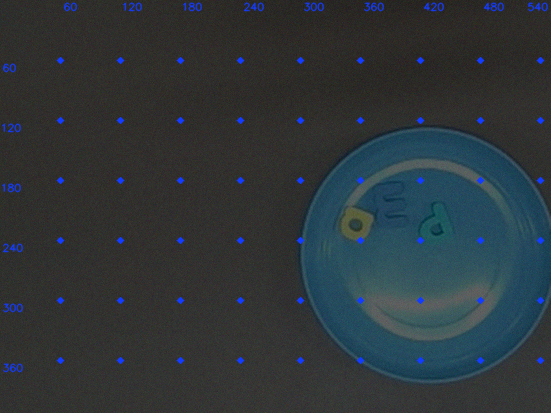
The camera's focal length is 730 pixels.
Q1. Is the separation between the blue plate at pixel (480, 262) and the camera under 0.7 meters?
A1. yes

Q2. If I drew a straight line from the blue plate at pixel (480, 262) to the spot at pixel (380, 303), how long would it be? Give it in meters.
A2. approximately 0.087 meters

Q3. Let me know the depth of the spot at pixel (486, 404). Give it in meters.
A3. approximately 0.562 meters

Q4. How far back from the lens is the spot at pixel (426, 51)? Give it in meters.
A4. approximately 0.588 meters

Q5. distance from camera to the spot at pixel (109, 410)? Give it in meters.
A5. approximately 0.614 meters

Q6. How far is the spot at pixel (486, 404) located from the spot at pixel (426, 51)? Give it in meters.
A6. approximately 0.288 meters

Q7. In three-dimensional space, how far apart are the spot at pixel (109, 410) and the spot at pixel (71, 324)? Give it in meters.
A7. approximately 0.077 meters

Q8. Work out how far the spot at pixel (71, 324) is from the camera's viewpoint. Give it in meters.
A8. approximately 0.625 meters

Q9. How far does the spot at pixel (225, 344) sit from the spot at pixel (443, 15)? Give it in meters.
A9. approximately 0.325 meters

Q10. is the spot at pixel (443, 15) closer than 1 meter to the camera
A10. yes

